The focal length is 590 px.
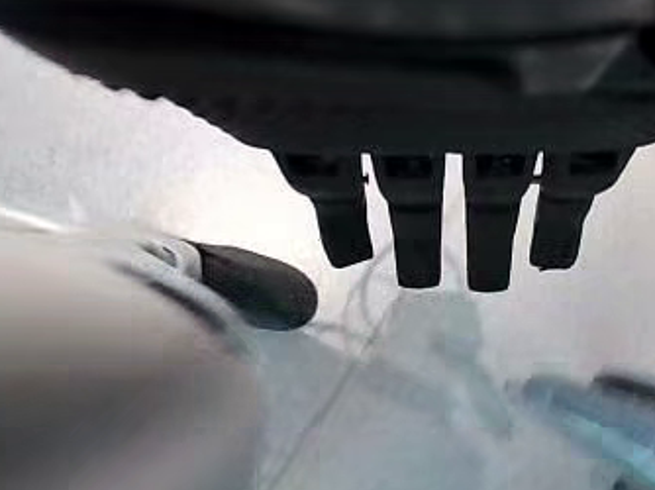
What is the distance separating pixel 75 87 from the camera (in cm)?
59.9

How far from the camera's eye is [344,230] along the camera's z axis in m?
0.159

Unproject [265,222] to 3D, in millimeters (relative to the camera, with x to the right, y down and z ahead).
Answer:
(-52, -19, 582)

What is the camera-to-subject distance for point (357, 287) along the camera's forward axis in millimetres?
561

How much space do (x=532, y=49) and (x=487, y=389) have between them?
536 mm

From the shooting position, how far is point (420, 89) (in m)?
0.064

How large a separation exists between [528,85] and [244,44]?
0.027 metres

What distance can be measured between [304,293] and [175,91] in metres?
0.497

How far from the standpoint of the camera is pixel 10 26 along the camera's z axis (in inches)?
2.46

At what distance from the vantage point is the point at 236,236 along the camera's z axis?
585 mm

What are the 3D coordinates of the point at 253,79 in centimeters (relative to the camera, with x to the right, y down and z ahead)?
(-0.6, -1.6, 6.6)

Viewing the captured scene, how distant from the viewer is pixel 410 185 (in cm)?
13.6

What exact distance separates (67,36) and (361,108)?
0.092 ft

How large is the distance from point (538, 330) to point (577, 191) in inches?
17.95

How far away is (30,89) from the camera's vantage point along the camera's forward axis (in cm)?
59.9

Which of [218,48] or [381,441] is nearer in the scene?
[218,48]

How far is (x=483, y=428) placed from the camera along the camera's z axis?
549 millimetres

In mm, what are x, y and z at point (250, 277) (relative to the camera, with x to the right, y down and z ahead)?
(-66, 30, 563)

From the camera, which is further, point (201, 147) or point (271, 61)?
point (201, 147)
